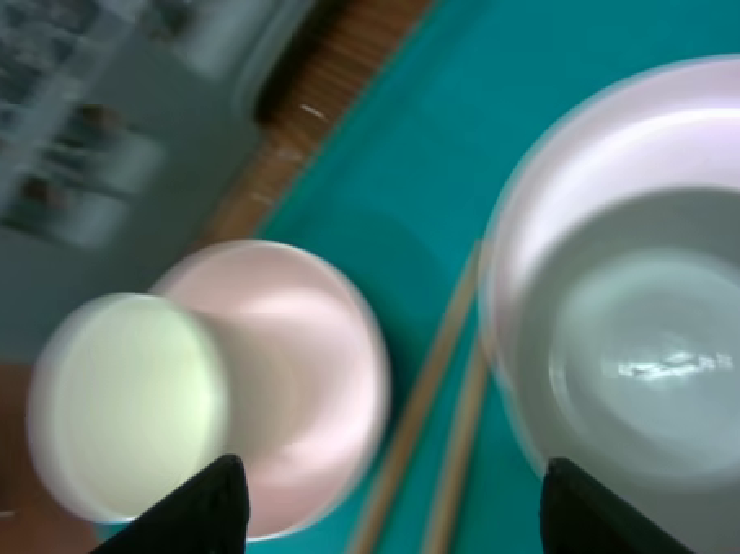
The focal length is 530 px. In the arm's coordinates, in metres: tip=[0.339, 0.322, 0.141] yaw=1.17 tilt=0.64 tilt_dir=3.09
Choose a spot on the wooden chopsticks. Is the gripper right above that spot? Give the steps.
Wooden chopsticks: pixel (457, 439)
Spot straight below the gripper: (472, 423)
Offset right in the image ≈ -0.007 m
Offset up in the image ≈ -0.007 m
Image right, in the arm's axes = (cos(yaw), sin(yaw)) = (cos(1.17), sin(1.17)) = (0.390, 0.921)
Image up, in the arm's axes = (-sin(yaw), cos(yaw)) = (-0.921, 0.390)
Move = offset right × image right + offset up × image up = -0.007 × (0.390, 0.921) + (-0.007) × (-0.921, 0.390) = (0.004, -0.009) m
Goal = tip + move = (0.339, 0.322) + (0.004, -0.009) = (0.343, 0.313) m
Length of the move = √(0.004² + (-0.009)²) = 0.010 m
Lined up (within 0.02 m)? 0.010 < 0.02, so yes
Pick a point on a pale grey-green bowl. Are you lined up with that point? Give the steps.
Pale grey-green bowl: pixel (706, 359)
Spot straight below the gripper: (472, 423)
Offset right in the image ≈ 0.094 m
Offset up in the image ≈ 0.027 m
Image right, in the arm's axes = (cos(yaw), sin(yaw)) = (cos(1.17), sin(1.17)) = (0.390, 0.921)
Image up, in the arm's axes = (-sin(yaw), cos(yaw)) = (-0.921, 0.390)
Move = offset right × image right + offset up × image up = 0.094 × (0.390, 0.921) + 0.027 × (-0.921, 0.390) = (0.012, 0.097) m
Goal = tip + move = (0.339, 0.322) + (0.012, 0.097) = (0.351, 0.419) m
Length of the move = √(0.012² + 0.097²) = 0.098 m
Lined up (within 0.02 m)? 0.098 ≥ 0.02, so no
